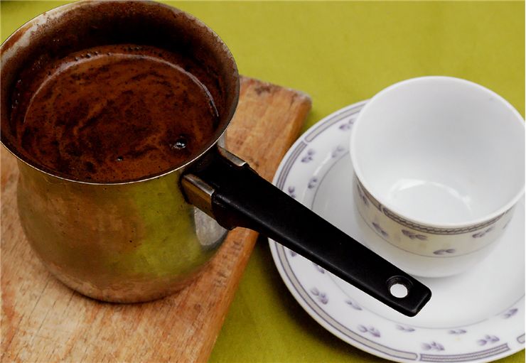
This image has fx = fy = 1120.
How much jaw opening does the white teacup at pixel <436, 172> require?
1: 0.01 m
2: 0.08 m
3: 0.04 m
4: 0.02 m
2: 0.08 m
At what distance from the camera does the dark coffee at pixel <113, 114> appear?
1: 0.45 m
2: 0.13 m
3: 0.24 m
1: 0.45 m
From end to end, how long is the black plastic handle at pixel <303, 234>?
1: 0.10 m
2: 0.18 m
1: 0.10 m
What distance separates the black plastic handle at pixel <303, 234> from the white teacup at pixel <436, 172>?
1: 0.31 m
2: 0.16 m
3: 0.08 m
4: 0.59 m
2: 0.16 m
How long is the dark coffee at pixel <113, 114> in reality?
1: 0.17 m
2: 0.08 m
2: 0.08 m
